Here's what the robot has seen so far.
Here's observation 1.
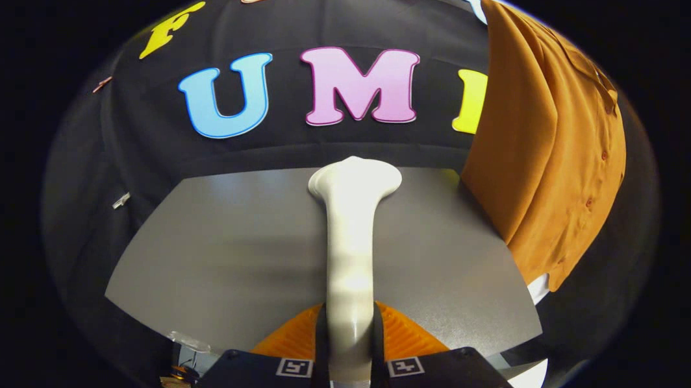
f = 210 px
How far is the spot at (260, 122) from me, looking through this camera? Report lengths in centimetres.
Around 61.6 centimeters.

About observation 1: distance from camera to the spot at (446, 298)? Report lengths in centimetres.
Around 15.3 centimeters.

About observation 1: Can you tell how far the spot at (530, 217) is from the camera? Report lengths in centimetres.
Around 17.9 centimeters.

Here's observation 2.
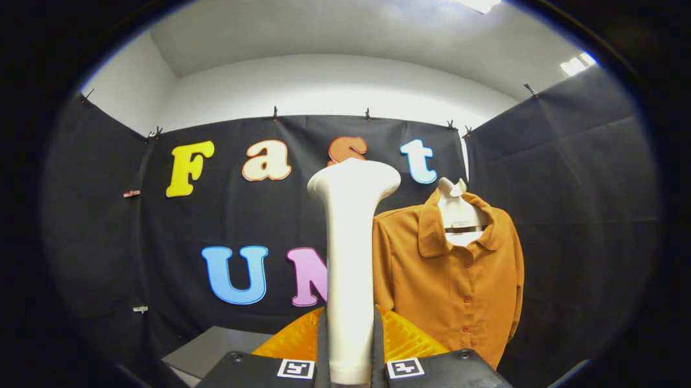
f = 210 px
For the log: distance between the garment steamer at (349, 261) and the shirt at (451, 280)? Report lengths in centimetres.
Around 38.1 centimeters.

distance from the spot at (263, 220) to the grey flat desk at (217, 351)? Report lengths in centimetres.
Around 66.9 centimeters.

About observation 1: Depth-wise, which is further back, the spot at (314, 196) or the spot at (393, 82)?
The spot at (393, 82).

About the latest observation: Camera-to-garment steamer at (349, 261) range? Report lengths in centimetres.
Around 12.3 centimeters.

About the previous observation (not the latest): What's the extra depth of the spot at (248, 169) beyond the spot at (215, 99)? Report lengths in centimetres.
Around 18.7 centimeters.

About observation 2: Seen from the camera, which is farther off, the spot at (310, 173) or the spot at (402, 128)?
The spot at (402, 128).

